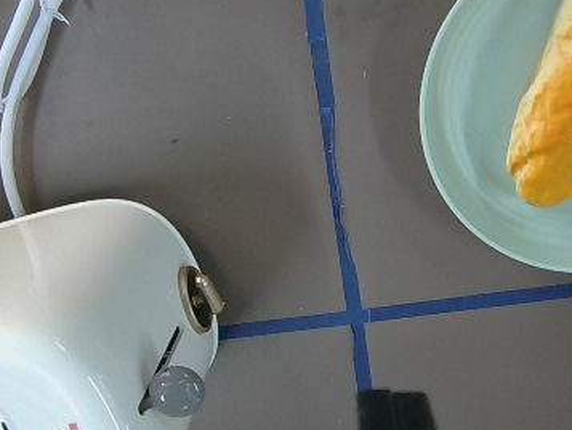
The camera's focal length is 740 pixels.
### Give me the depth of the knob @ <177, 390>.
The knob @ <177, 390> is at a depth of 340 millimetres.

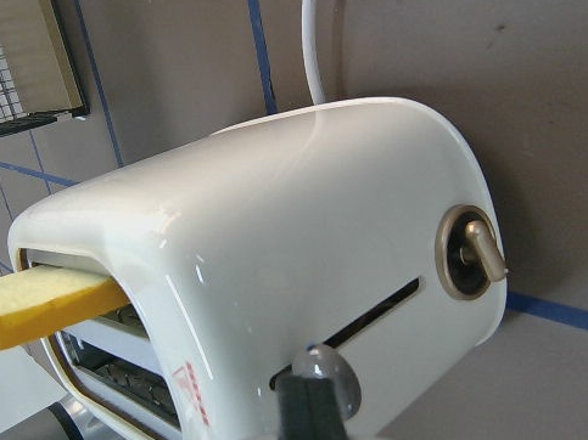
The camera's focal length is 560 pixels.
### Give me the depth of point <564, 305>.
Point <564, 305> is at a depth of 261 millimetres.

